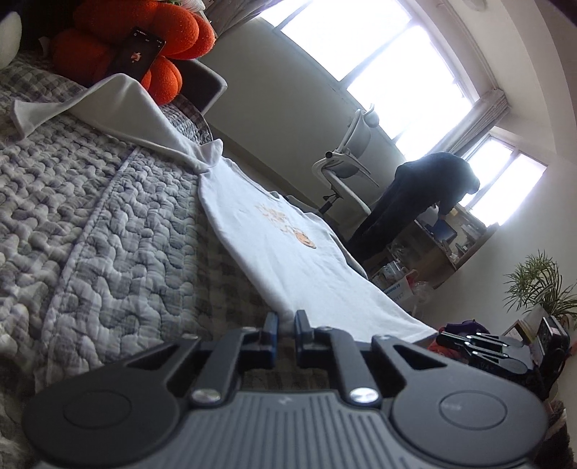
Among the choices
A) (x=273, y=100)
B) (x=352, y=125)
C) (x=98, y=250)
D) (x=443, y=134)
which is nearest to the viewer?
(x=98, y=250)

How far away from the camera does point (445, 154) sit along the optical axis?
156.8 cm

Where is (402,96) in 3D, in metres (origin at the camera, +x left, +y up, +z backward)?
(-1.144, 1.532, -2.106)

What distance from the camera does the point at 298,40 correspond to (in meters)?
1.741

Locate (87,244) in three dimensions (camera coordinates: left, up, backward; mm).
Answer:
(160, 8, -177)

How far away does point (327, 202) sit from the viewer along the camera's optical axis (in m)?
2.108

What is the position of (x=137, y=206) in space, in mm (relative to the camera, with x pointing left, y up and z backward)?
(153, 50, -249)

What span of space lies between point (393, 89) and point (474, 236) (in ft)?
5.074

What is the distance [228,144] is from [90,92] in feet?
6.759

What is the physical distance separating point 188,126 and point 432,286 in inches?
86.78

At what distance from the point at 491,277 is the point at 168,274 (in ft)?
7.266

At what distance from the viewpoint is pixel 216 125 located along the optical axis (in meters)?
2.038

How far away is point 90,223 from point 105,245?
29 mm

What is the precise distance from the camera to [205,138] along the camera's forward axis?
74.3 centimetres

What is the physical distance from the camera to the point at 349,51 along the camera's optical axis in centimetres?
184.2

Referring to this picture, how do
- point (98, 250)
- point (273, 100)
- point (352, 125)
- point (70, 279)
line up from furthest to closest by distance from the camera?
point (273, 100)
point (352, 125)
point (98, 250)
point (70, 279)

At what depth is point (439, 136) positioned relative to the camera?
2.369 meters

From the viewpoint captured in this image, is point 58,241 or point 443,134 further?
point 443,134

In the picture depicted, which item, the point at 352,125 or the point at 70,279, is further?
the point at 352,125

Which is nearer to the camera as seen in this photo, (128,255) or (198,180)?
(128,255)

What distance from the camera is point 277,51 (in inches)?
68.59

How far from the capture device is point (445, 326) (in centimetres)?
178.2

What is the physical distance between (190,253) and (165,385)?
0.212 meters
